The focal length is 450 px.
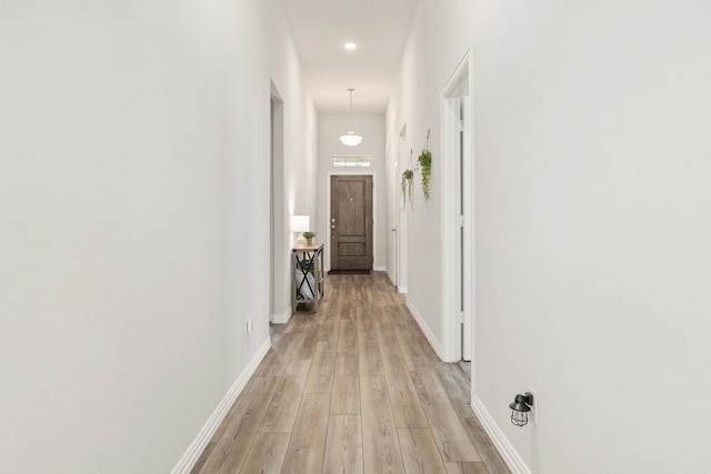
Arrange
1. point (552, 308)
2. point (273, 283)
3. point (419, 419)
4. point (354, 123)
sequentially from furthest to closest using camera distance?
point (354, 123), point (273, 283), point (419, 419), point (552, 308)

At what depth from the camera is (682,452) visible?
3.21ft

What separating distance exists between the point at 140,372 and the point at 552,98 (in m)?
1.69

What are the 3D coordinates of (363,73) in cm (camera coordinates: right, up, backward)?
(12, 242, -672)

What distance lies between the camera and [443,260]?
3.45 meters

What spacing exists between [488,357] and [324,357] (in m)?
1.59

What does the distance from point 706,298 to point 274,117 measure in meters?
4.35

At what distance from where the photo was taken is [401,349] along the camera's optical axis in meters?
3.83

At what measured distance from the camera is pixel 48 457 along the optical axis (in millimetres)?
1061

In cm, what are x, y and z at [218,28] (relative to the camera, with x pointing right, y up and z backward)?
(-74, 113, -246)

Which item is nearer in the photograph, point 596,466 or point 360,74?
point 596,466

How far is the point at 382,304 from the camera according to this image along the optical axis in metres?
5.81

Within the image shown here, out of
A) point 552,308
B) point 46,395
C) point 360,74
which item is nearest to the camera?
point 46,395

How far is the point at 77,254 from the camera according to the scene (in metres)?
1.18

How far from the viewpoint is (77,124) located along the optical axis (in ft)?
3.86

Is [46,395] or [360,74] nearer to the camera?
[46,395]

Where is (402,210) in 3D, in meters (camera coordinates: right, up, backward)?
(0.69, 0.39, -6.63)

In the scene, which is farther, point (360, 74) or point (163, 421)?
point (360, 74)

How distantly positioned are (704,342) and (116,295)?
1500mm

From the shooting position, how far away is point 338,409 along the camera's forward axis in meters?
2.60

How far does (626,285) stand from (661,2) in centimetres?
67

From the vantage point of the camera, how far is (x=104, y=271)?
1.31 metres

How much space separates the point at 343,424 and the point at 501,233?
1.28 metres
